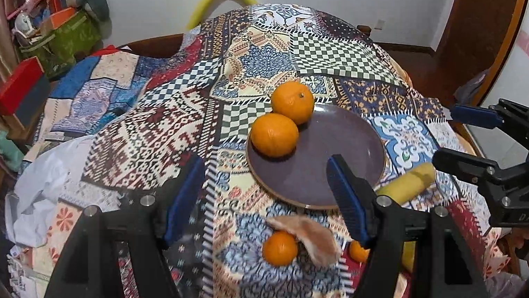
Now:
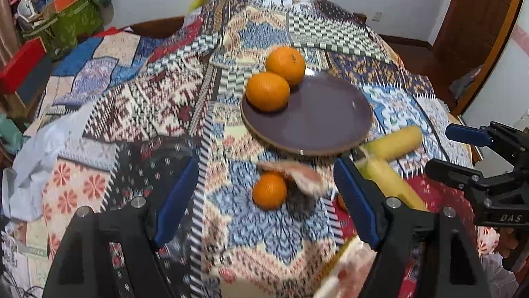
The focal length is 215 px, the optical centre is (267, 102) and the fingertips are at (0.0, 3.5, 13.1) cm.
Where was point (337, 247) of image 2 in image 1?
[347, 297]
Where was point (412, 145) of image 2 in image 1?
[425, 183]
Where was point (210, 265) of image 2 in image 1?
out of view
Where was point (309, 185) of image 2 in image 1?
[321, 258]
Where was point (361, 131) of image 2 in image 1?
[374, 176]
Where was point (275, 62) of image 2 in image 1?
[281, 100]
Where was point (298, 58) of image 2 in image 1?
[306, 95]
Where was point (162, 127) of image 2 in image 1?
[163, 177]
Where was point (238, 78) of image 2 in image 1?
[242, 115]
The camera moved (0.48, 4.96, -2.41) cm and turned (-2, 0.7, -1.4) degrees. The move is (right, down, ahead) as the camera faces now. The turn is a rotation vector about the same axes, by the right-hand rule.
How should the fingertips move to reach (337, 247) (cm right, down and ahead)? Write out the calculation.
Same point in image 1: (347, 297)
Lens distortion: too large to triangulate
Depth by eye ≈ 16.7 cm
Right of the camera ≈ 7.0 cm
Down from the camera ≈ 14.3 cm
Offset = (right, down, depth) − fingertips = (7.0, 14.3, 16.7) − (0.0, 3.5, 13.1) = (7.0, 10.8, 3.6) cm
If I closed now, would that point be between the fingertips? no
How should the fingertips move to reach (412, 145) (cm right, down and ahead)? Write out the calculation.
Same point in image 1: (425, 183)
Lens distortion: too large to triangulate
Depth by eye ≈ 24.4 cm
Right of the camera ≈ 20.3 cm
Down from the camera ≈ 6.0 cm
Offset = (right, down, depth) − fingertips = (20.3, 6.0, 24.4) − (0.0, 3.5, 13.1) = (20.3, 2.5, 11.3) cm
If I closed now, would that point be between the fingertips? no
